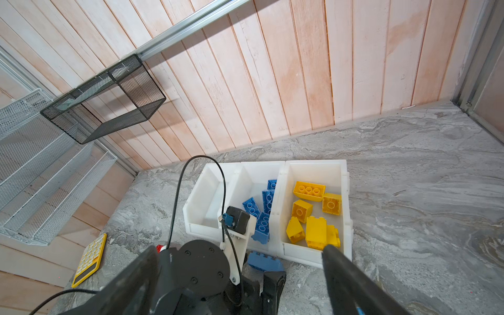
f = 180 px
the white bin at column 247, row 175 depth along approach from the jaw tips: 33.8 cm.
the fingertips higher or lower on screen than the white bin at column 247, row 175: Lower.
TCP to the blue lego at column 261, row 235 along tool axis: 17.1 cm.
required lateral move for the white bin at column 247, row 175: Right.
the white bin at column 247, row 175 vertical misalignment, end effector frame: Down 17.3 cm.
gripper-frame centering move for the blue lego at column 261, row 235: Right 4.4 cm, down 19.1 cm.
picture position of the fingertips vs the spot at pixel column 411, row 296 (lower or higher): Higher.
